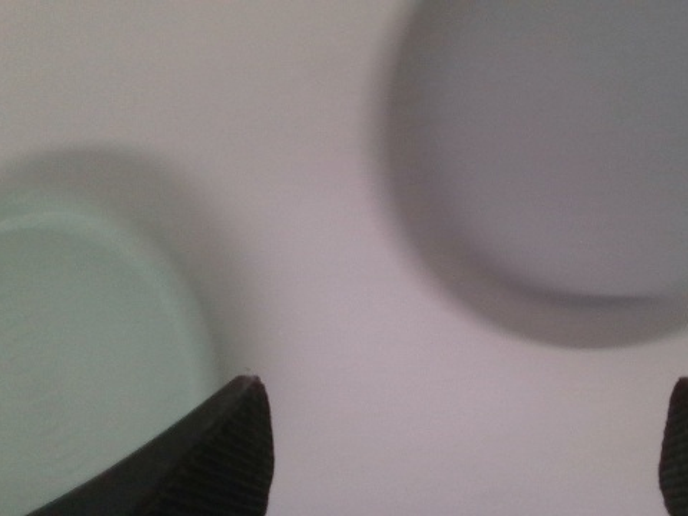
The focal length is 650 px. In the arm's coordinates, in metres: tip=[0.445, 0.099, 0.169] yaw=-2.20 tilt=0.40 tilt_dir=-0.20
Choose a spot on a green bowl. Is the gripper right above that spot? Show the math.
Green bowl: pixel (70, 344)
Going straight down, the gripper lands at: (510, 332)
Error right in the picture ≈ -0.199 m
Error up in the picture ≈ -0.009 m
Picture right, in the arm's axes = (cos(yaw), sin(yaw)) = (cos(-2.20), sin(-2.20)) = (-0.589, -0.808)
Picture up, in the arm's axes = (-sin(yaw), cos(yaw)) = (0.808, -0.589)
Move = error right * picture right + error up * picture up = -0.199 * (-0.589, -0.808) + (-0.009) * (0.808, -0.589) = (0.110, 0.166) m
New position = tip + move = (0.445, 0.099) + (0.110, 0.166) = (0.555, 0.265) m
Distance to move = sqrt(0.110^2 + 0.166^2) = 0.199 m
Lined up (within 0.02 m)? 0.199 >= 0.02, so no
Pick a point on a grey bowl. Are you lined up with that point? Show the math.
Grey bowl: pixel (618, 158)
Going straight down, the gripper lands at: (510, 332)
Error right in the picture ≈ 0.044 m
Error up in the picture ≈ 0.074 m
Picture right, in the arm's axes = (cos(yaw), sin(yaw)) = (cos(-2.20), sin(-2.20)) = (-0.589, -0.808)
Picture up, in the arm's axes = (-sin(yaw), cos(yaw)) = (0.808, -0.589)
Move = error right * picture right + error up * picture up = 0.044 * (-0.589, -0.808) + 0.074 * (0.808, -0.589) = (0.034, -0.079) m
New position = tip + move = (0.445, 0.099) + (0.034, -0.079) = (0.479, 0.020) m
Distance to move = sqrt(0.034^2 + (-0.079)^2) = 0.086 m
Lined up (within 0.02 m)? 0.086 >= 0.02, so no
